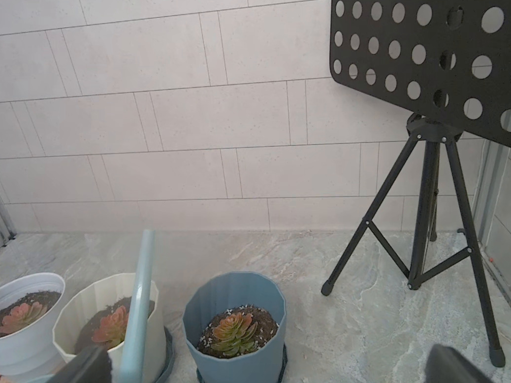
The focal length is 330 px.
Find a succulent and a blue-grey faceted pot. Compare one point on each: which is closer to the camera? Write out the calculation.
Succulent: at (236, 330), depth ≈ 45.5 cm
Blue-grey faceted pot: at (242, 379), depth ≈ 40.3 cm
Depths: 40.3 < 45.5
Answer: blue-grey faceted pot
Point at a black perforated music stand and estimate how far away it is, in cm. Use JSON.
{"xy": [498, 50], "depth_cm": 33.5}
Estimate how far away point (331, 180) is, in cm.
74.6
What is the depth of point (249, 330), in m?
0.460
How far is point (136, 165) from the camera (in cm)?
77.4
